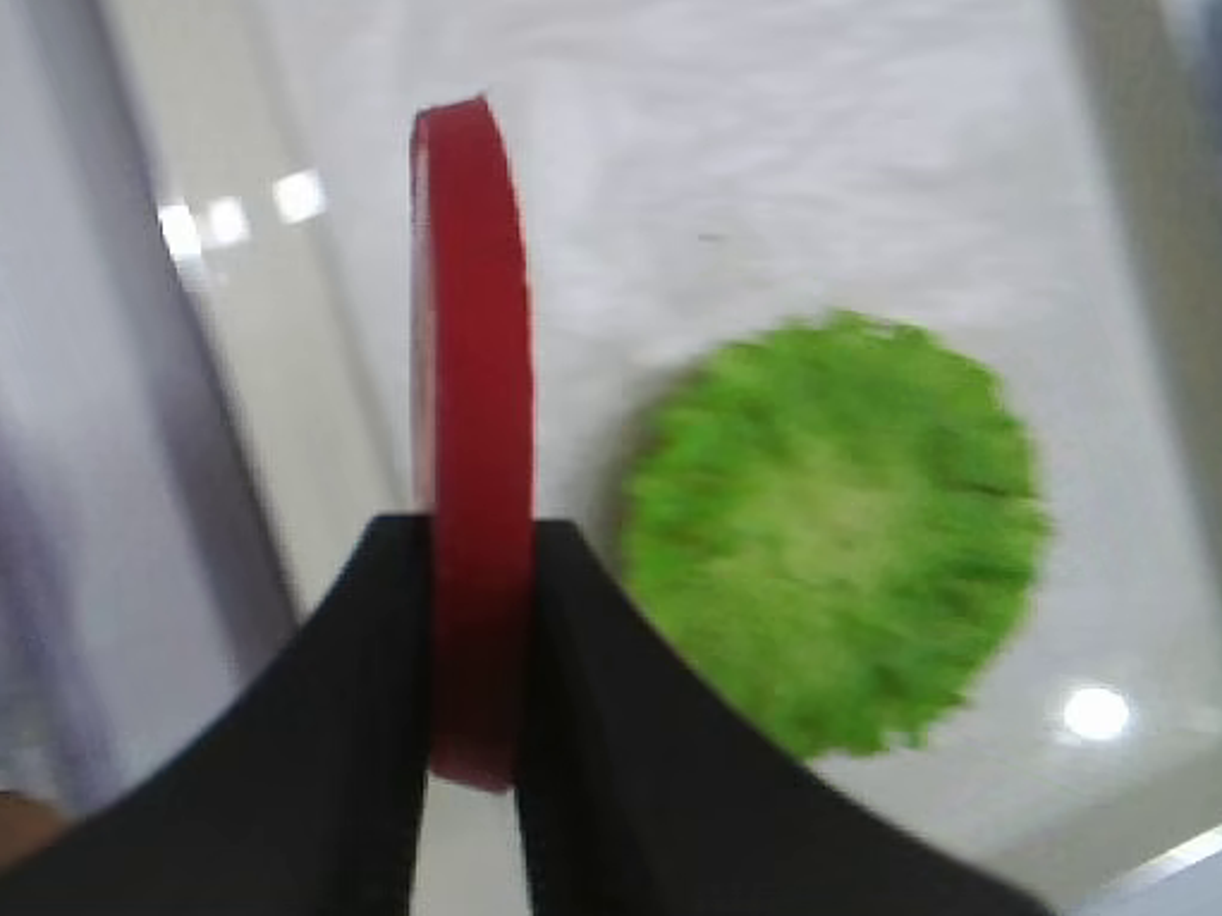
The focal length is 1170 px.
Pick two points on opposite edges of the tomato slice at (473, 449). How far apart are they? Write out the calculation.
Physical size ≈ 7.0 cm
Edge pixels: (470, 101), (477, 788)
Size in pixels = √((477 - 470)² + (788 - 101)²) = 687 px
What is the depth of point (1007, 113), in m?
0.314
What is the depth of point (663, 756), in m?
0.074
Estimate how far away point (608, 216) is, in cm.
30.2
